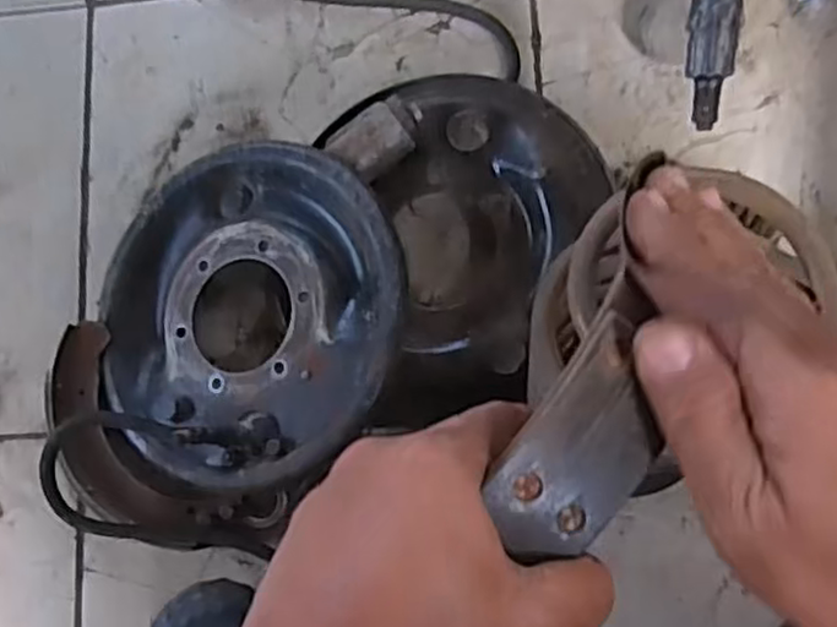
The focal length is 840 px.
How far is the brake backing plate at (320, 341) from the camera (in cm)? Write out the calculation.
Edge pixels: (254, 142), (254, 494)
Physical size ≈ 27.6 cm
Apparent size = 494 − 142 = 352 px
Distance = focal length × physical size / apparent size = 840 × 27.6 / 352 = 65.9 cm
